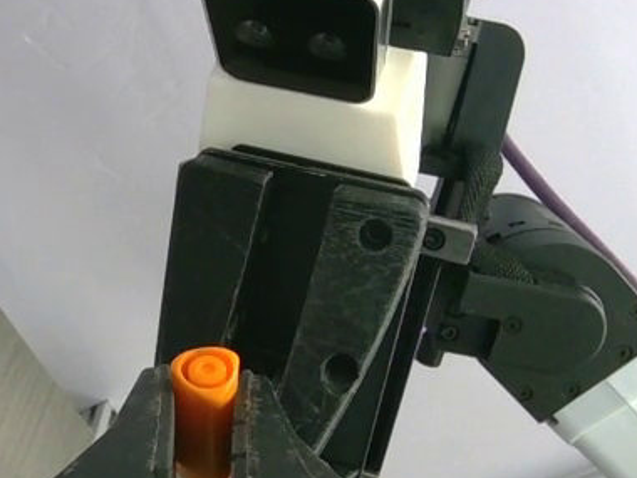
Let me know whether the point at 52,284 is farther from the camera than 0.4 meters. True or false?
True
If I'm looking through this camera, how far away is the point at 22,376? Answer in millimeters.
About 545 millimeters
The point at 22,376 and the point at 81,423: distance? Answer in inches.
About 3.1 inches
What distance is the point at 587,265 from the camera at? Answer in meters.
About 0.267 meters
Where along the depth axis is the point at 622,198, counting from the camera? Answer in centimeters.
About 62.7 centimeters
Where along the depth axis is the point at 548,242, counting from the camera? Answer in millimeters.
About 267 millimeters
